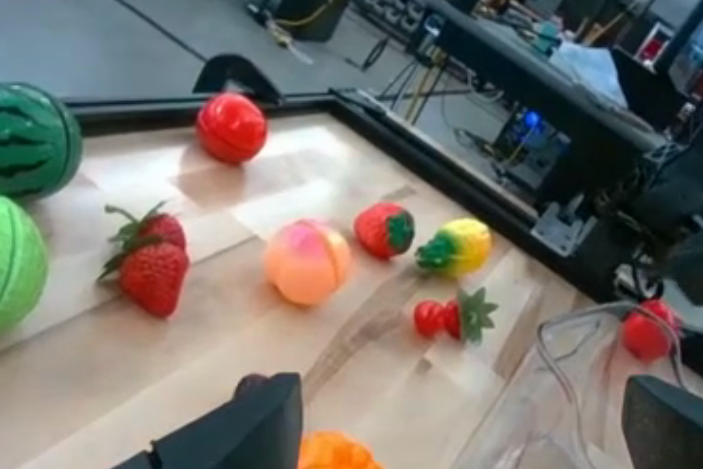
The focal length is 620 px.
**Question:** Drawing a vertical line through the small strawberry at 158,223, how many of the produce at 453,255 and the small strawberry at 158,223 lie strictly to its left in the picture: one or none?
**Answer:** none

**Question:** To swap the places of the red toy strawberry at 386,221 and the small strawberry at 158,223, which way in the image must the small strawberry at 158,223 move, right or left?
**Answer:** right

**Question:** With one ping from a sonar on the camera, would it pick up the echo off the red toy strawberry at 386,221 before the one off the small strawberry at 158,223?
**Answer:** no

